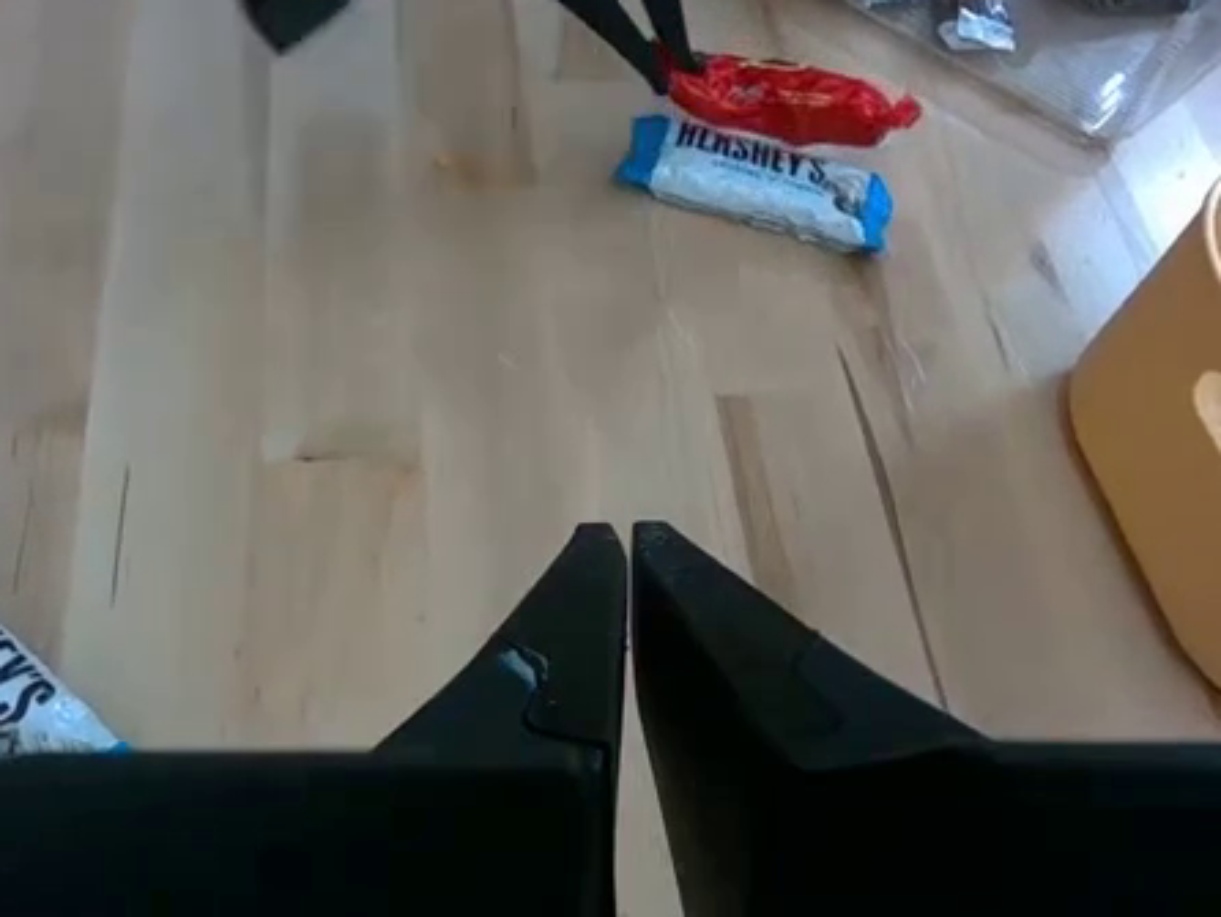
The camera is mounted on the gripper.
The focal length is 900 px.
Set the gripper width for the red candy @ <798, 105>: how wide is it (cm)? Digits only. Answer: 2.3
